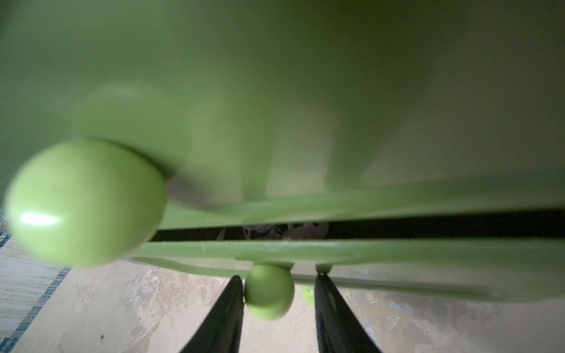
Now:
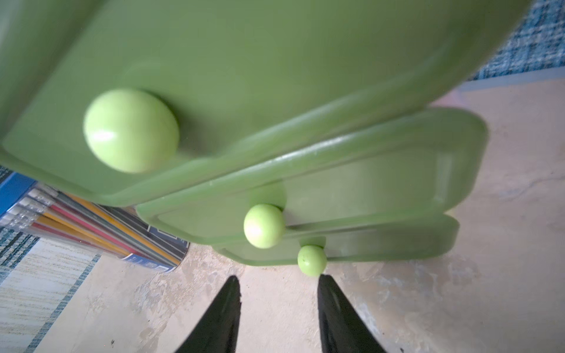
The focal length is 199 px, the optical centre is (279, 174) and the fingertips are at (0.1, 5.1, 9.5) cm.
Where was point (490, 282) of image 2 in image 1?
[511, 321]
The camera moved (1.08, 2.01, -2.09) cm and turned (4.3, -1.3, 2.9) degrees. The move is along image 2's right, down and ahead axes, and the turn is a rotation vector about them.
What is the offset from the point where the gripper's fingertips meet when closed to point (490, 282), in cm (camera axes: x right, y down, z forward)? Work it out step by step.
In image 1: (511, 321)
Lens distortion: small
Corrected for the turn = (511, 321) rotated by (-4.3, 1.3, -2.9) degrees = (545, 337)
Shift in x = 545 − 490 = 55 px
Pixels from centre = 545 − 279 = 266 px
Depth = (focal length × move right − pixels from centre × move ahead) / shift = (199 × 1.08 − 266 × (-2.09)) / 55 = (214.92 − (-555.94)) / 55 = 770.86 / 55 = 14.0 cm
Right of the camera ≈ 14.9 cm
Down from the camera ≈ 7.1 cm
Offset = (right, down, depth) − fingertips = (14.9, 7.1, 14.0) − (0.1, 5.1, 9.5) = (14.8, 2.0, 4.5) cm
Between the fingers? no
